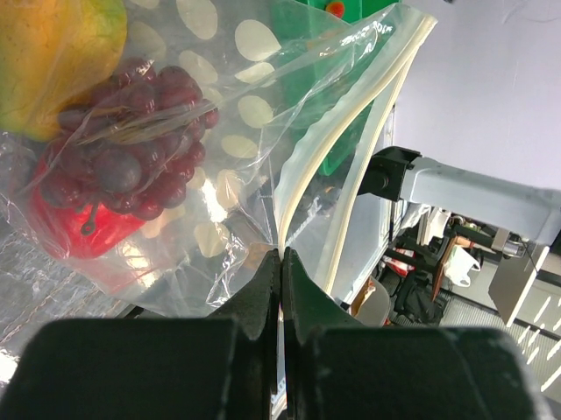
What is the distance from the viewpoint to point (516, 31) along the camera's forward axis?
0.57 meters

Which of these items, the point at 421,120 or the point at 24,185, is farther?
the point at 421,120

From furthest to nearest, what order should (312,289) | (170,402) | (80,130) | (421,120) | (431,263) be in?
(431,263)
(421,120)
(80,130)
(312,289)
(170,402)

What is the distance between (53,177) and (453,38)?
0.68 m

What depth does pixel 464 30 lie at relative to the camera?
609mm

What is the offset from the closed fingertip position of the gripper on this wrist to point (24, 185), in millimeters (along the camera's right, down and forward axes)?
(-171, -36, 75)

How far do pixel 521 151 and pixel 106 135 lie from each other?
75.2cm

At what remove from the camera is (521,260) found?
39.46 inches

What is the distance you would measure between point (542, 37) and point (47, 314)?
76.7 centimetres

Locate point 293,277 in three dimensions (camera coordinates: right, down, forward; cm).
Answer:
(0.2, 2.1, 11.0)

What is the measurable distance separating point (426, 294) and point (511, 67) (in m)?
3.80

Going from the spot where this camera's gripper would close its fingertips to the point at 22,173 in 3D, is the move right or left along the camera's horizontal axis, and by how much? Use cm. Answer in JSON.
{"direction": "left", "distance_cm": 17.2}

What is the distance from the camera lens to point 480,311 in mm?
3653

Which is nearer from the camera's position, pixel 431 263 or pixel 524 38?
pixel 524 38

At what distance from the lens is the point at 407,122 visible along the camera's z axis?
0.79 meters

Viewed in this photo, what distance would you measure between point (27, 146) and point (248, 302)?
21.1 centimetres

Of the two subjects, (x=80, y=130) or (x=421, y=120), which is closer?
(x=80, y=130)

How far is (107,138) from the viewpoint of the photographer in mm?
210

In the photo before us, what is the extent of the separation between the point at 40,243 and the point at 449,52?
0.71 meters

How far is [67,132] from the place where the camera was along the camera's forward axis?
0.21 m

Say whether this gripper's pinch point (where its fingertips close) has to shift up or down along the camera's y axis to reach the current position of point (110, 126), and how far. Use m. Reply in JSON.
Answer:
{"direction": "up", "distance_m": 0.072}

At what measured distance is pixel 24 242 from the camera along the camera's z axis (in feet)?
0.83

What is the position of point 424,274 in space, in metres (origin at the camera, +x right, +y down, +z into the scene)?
(1.656, 0.747, 4.077)

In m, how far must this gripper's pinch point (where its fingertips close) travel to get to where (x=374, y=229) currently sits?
0.86

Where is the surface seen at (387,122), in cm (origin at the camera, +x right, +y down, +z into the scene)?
(23.3, -20.4, 78.0)

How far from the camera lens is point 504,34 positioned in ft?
1.90

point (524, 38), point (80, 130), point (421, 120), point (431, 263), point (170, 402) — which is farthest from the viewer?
point (431, 263)
